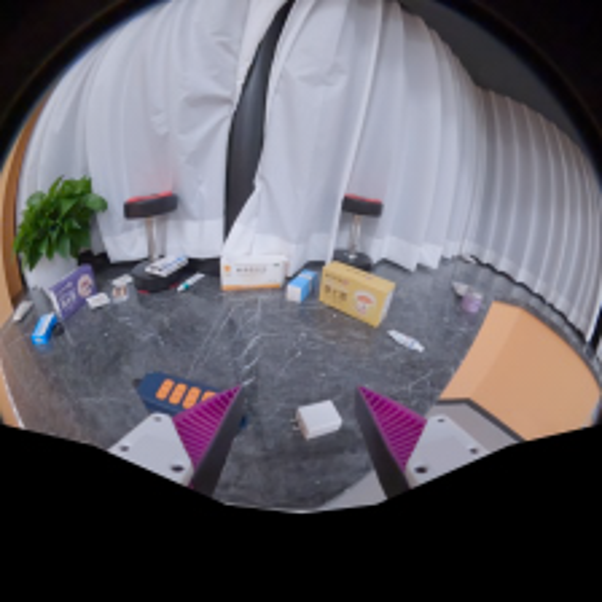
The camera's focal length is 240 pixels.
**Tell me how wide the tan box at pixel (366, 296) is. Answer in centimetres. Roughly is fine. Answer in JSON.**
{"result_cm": 10}

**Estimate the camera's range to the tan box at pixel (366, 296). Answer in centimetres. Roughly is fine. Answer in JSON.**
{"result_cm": 53}

